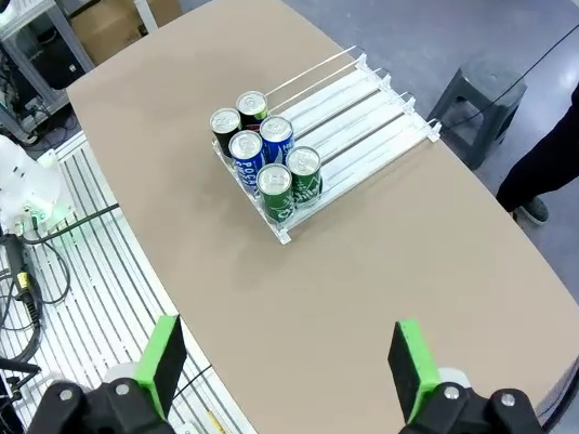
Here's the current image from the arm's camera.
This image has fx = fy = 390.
Okay, how far behind point (x=1, y=277) does point (x=489, y=31) sit in m? Just the number. 1.17
If I'm looking through this camera, how far away is point (x=446, y=61) in m? Just the number. 1.90
What's the z-distance of point (x=378, y=1) from the camera in m? Just the number. 2.07
Is point (x=444, y=159) located more distant from the camera compared to point (x=318, y=175)? Yep
For this image, determine the depth of point (x=44, y=97). [m] Just the number. 1.69
need distance point (x=489, y=31) to point (x=444, y=159)
[m] Just the number. 1.87
